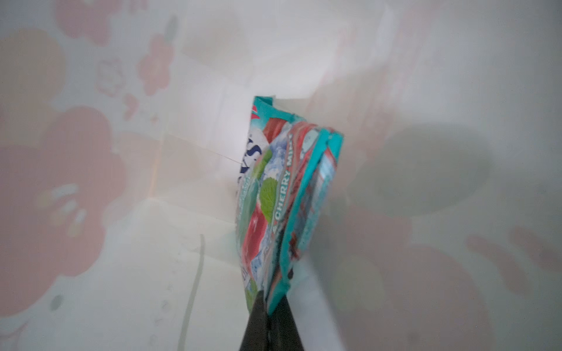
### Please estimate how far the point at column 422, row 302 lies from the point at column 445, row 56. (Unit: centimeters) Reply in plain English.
Looks like 14.9 cm.

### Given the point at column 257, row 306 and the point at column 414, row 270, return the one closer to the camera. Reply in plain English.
Pretty sure it's the point at column 257, row 306.

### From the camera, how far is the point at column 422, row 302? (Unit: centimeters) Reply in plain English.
About 12.9 cm from the camera.

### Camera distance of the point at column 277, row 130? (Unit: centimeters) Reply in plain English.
Estimated at 14.6 cm.

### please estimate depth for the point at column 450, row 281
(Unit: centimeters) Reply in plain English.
About 12.1 cm.

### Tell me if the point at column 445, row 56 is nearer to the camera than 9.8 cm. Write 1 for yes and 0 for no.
0

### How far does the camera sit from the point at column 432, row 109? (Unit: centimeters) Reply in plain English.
I'd say 12.7 cm.

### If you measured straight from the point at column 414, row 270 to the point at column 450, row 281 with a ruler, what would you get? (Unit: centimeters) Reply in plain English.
Best guess: 1.8 cm.

